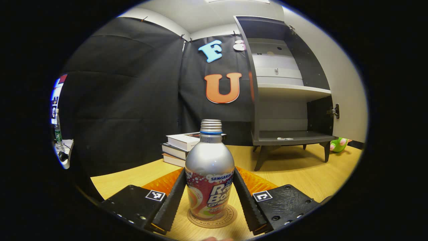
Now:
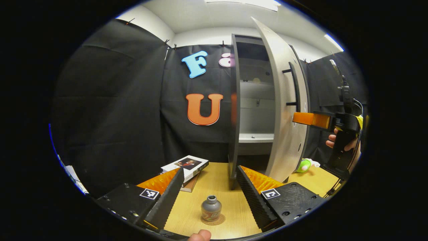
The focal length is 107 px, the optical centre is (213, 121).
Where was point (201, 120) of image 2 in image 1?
[220, 98]
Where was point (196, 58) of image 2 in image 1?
[212, 46]
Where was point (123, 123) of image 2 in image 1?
[139, 100]
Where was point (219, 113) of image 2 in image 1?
[239, 90]
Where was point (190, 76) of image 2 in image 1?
[208, 61]
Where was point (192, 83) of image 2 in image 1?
[210, 66]
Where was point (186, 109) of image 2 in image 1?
[205, 89]
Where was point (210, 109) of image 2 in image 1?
[229, 87]
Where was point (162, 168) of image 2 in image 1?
[169, 136]
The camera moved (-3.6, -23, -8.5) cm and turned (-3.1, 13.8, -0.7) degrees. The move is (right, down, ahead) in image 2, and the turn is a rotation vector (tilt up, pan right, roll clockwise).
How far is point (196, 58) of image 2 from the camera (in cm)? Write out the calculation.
Same point in image 1: (212, 46)
Lens distortion: too large to triangulate
Estimated depth ≈ 87.5 cm
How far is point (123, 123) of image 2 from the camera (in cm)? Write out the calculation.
Same point in image 1: (139, 100)
Lens distortion: too large to triangulate
Estimated depth ≈ 57.2 cm
